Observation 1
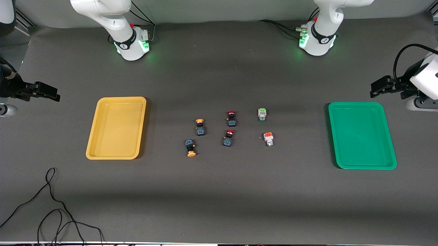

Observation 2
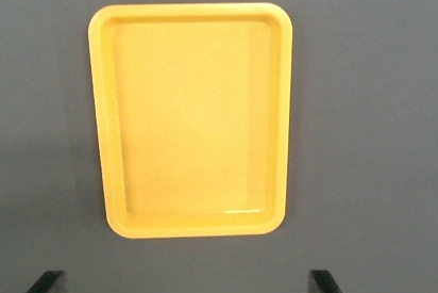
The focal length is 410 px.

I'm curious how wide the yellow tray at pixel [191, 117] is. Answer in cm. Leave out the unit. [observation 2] 26.8
